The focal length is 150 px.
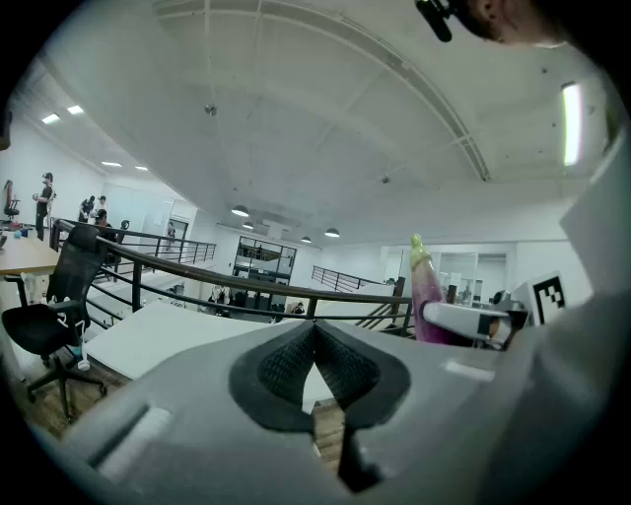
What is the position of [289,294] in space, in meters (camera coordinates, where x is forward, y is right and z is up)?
(1.091, -0.197, -0.332)

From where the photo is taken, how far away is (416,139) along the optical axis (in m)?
1.964

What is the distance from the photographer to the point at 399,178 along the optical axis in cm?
300.4

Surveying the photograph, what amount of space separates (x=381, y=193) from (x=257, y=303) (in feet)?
24.774

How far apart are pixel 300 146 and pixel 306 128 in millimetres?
483

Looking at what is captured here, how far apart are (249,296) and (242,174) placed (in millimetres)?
6116

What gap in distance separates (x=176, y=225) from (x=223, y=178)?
2607 mm

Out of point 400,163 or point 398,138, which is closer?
point 398,138

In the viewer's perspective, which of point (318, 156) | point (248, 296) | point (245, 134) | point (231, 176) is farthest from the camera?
point (248, 296)

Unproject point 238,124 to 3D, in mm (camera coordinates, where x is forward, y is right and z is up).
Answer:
(2173, -1492, 2430)

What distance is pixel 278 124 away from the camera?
2277mm

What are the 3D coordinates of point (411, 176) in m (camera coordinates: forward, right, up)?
(2.816, 2.164, 1.680)

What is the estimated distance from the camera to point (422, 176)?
2.696 meters

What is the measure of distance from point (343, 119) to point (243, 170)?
2.920 metres

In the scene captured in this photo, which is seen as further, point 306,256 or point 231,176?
point 306,256

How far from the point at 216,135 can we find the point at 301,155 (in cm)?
191.9

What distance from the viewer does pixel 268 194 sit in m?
4.875

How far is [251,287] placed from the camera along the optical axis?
0.988m

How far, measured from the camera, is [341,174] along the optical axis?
3.452 metres

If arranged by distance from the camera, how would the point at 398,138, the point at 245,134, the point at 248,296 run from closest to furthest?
the point at 398,138 < the point at 245,134 < the point at 248,296

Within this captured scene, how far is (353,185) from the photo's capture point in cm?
377.1

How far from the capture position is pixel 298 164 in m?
3.378

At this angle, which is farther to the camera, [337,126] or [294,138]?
[294,138]
